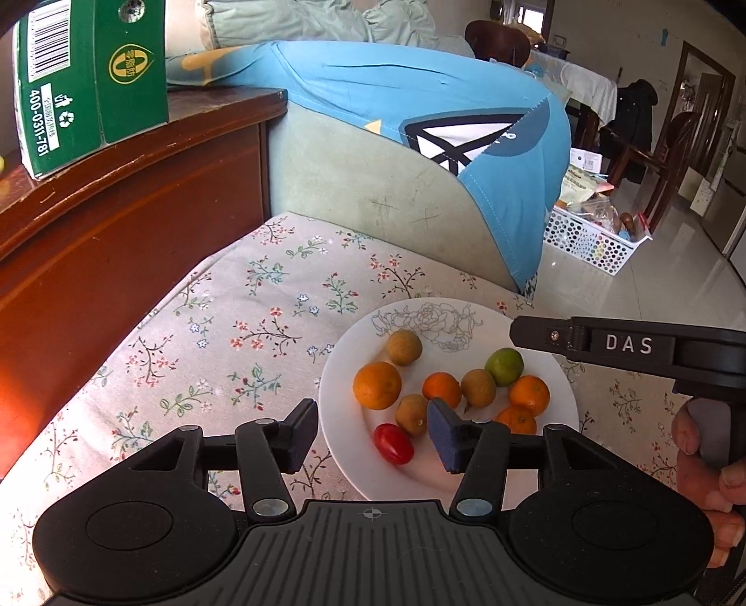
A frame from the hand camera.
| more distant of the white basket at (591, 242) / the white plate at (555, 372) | The white basket. |
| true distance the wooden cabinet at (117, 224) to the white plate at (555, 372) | 39cm. |
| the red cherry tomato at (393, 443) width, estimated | 2cm. |
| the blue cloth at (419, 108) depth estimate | 27cm. |
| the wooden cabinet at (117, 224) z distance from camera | 22cm. |
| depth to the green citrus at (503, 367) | 25cm. |
